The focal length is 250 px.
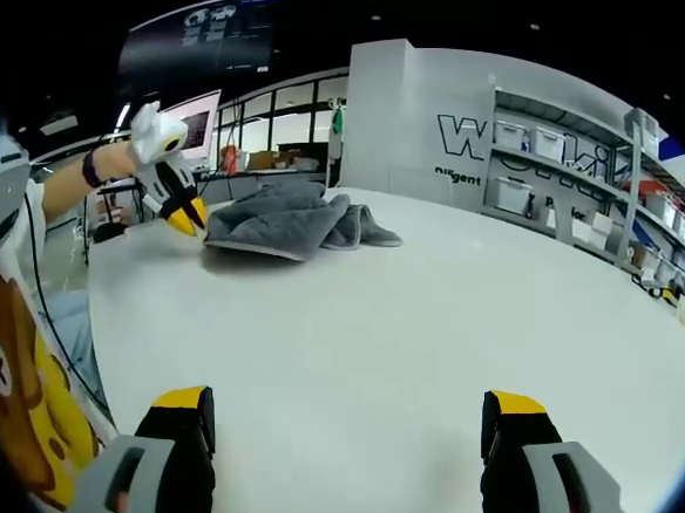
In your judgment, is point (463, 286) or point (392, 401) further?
point (463, 286)

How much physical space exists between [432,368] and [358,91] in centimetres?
318.2

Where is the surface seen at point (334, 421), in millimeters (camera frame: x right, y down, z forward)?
(-5, 96, 121)

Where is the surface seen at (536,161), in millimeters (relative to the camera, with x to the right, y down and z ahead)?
(1610, -846, 1488)

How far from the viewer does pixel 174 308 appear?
0.208 metres

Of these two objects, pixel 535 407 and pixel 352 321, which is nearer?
pixel 535 407

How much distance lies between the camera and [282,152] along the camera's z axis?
3.006m

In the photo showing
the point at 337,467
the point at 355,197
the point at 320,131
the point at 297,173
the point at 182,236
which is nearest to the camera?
the point at 337,467

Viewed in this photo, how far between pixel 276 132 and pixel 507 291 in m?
4.739

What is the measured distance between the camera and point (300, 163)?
275.8 cm

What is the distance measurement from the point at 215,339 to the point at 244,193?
217.1 cm

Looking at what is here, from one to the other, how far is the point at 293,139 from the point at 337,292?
14.211ft

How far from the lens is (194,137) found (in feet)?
2.012

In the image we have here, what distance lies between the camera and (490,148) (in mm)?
1673

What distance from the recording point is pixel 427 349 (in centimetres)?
18.5

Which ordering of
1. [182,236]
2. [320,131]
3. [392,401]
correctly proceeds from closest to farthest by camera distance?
[392,401]
[182,236]
[320,131]

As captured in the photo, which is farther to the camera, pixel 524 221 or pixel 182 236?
pixel 524 221

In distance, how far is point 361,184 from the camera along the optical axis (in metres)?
2.913

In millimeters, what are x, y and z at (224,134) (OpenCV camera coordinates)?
(-2729, -2887, 4772)

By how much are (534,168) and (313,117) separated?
331.1 centimetres

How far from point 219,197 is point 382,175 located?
71.57 inches

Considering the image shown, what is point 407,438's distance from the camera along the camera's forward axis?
0.109 meters

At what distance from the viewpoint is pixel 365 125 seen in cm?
266.6
